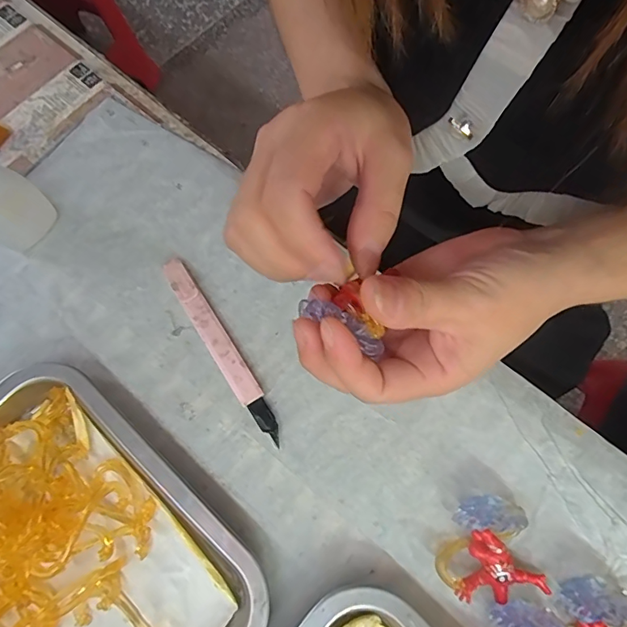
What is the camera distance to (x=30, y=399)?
0.280 meters

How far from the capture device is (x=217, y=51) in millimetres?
1391

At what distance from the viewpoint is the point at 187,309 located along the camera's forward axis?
0.294 m

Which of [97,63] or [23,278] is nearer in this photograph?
[23,278]

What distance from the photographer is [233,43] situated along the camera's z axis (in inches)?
54.95

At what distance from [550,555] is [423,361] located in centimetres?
16.5

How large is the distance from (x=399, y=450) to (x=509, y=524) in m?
0.069

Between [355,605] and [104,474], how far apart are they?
16.2 centimetres

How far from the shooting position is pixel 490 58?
18.7 centimetres

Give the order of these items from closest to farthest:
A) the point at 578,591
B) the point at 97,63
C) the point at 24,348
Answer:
the point at 578,591 → the point at 24,348 → the point at 97,63

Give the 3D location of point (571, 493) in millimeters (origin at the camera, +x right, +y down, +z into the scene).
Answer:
(152, 106, 264)

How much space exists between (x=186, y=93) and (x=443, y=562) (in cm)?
143.0

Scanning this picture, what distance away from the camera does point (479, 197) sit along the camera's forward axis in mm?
277

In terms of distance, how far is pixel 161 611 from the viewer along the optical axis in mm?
253

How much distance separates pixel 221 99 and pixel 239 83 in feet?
0.245

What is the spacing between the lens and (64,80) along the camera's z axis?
364 mm

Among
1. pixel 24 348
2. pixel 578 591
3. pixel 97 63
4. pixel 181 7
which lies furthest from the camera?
pixel 181 7

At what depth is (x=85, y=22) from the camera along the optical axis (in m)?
1.471

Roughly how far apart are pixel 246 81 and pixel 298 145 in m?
1.368

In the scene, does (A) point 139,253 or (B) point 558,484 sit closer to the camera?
(B) point 558,484

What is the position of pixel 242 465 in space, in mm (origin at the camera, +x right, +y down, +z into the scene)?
(-43, 93, 275)

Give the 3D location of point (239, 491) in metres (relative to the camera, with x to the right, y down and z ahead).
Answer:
(-0.045, 0.108, 0.270)
